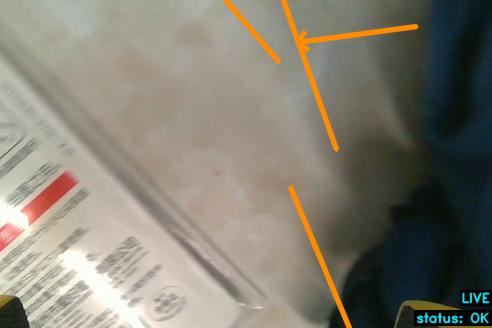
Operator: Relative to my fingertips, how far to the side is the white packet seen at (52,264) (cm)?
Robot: left 6.4 cm
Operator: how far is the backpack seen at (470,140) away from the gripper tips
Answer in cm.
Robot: approximately 9.6 cm
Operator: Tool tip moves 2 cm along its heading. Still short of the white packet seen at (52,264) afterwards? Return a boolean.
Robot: true
